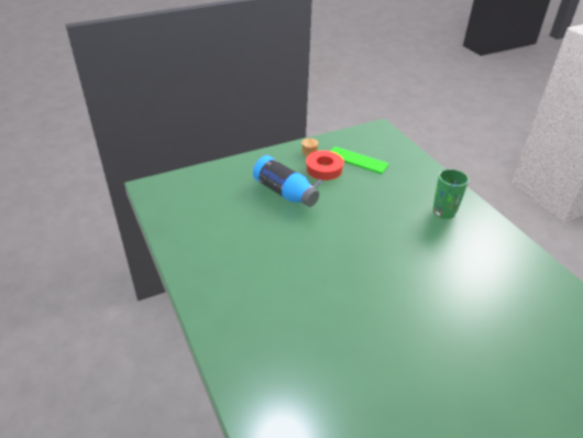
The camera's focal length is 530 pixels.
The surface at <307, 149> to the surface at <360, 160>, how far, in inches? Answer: 4
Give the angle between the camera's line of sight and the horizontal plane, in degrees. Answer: 40
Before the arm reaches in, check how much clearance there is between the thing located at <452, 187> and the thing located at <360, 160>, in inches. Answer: 5
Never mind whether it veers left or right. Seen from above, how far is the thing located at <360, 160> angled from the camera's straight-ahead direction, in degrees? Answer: 61
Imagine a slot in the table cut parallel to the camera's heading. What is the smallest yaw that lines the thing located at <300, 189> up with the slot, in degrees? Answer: 46
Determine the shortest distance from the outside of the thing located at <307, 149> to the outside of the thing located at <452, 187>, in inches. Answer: 9
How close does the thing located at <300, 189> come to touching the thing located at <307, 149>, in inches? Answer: 3
